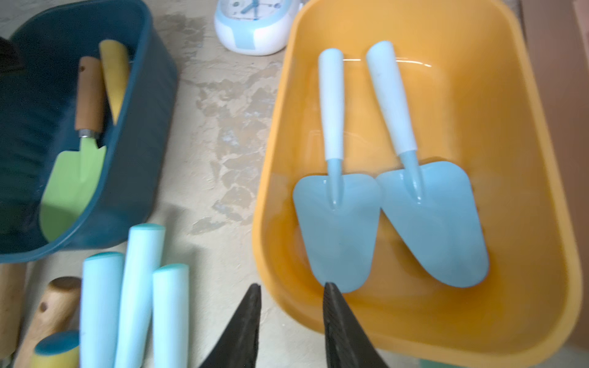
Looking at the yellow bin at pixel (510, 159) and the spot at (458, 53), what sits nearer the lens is the yellow bin at pixel (510, 159).
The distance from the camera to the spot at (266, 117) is 23.0 centimetres.
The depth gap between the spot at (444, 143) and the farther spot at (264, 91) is 4.9 centimetres.
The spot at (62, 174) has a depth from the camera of 22.3 centimetres.
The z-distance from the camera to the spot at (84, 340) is 15.3 centimetres.
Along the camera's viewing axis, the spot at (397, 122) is 18.4 centimetres out.
